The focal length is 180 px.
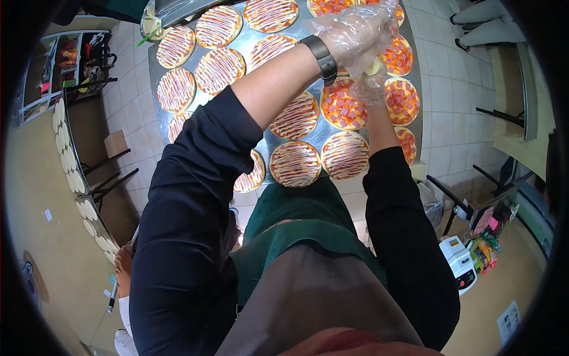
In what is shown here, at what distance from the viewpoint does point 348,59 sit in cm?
16.1

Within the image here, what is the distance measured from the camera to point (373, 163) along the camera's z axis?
35.1 cm

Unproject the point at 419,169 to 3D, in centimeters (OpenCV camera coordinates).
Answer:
(111.0, -5.2, 118.4)

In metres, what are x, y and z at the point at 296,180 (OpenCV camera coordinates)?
(0.037, 0.016, 0.553)

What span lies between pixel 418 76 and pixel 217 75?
2.012ft

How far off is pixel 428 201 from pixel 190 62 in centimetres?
144.2

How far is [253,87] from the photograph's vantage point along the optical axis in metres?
0.166

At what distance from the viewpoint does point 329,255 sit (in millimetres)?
205

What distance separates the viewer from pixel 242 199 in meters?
1.469

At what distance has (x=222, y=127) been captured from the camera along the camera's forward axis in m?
0.172

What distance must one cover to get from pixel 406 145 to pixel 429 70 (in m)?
1.080

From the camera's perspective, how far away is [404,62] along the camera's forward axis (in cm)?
36.4

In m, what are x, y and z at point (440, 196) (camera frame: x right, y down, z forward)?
(1.504, 0.199, 1.249)

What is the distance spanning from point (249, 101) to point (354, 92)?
292 mm

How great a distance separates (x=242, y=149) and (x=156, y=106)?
54.1cm

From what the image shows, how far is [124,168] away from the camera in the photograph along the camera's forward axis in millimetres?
1467

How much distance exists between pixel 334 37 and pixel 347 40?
1.4cm

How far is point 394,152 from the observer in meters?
0.307
